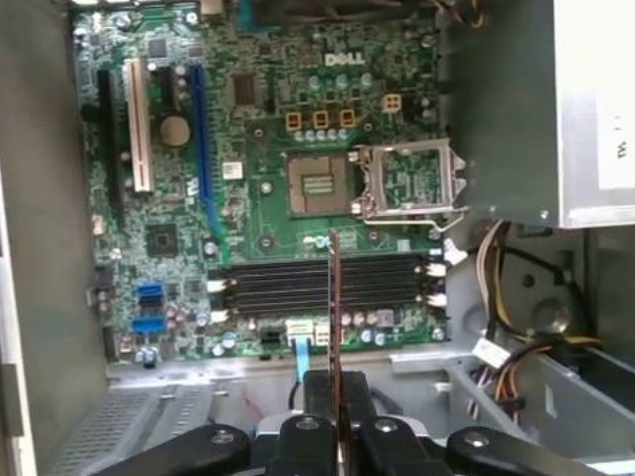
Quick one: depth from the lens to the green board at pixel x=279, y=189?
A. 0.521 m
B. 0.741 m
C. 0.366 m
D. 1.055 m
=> C
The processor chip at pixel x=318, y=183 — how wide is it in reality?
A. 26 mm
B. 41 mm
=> B
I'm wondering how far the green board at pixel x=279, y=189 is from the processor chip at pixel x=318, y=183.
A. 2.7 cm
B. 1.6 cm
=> A
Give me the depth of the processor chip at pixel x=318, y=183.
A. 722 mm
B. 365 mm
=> B
